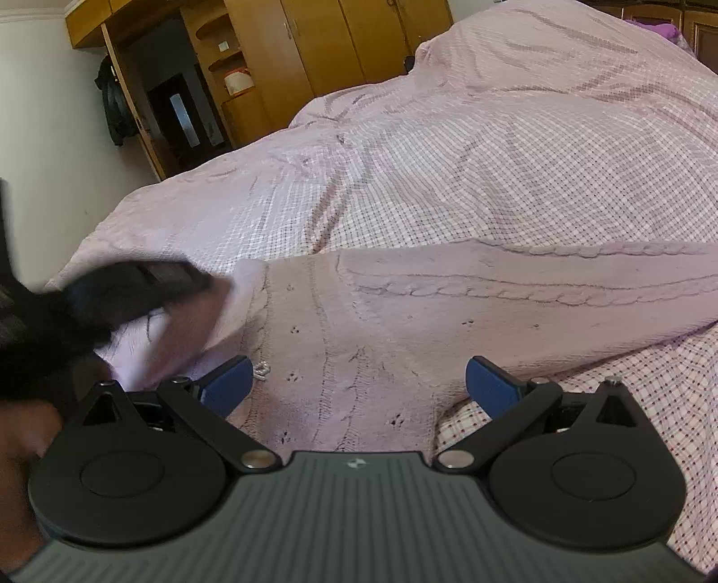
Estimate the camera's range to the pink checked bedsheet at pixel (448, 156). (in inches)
18.1 in
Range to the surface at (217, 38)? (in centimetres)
243.4 cm
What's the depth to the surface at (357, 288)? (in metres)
0.313 m
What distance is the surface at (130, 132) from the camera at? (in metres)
2.301 m
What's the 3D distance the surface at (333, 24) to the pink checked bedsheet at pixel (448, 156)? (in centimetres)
259.9 cm
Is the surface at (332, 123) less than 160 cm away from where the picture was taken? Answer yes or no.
Yes
